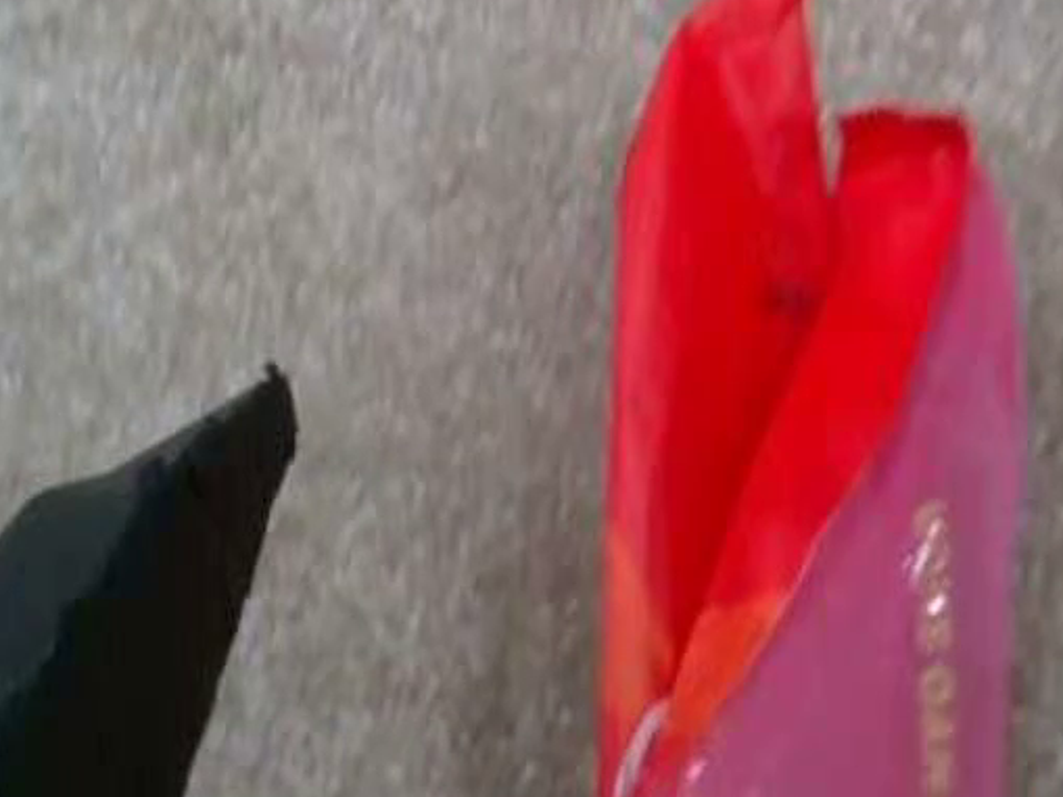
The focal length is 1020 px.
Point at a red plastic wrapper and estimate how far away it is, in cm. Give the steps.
Position in the image: (817, 345)
Endpoints: (606, 505), (1017, 517)
Apparent size = sqrt((1017 - 606)**2 + (517 - 505)**2) = 411 px
Physical size ~ 5.8 cm
Distance from the camera = focal length * physical size / apparent size = 1020 * 5.8 / 411 = 14.4 cm
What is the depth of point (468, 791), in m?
0.167
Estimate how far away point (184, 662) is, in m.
0.097
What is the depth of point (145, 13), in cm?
24.5
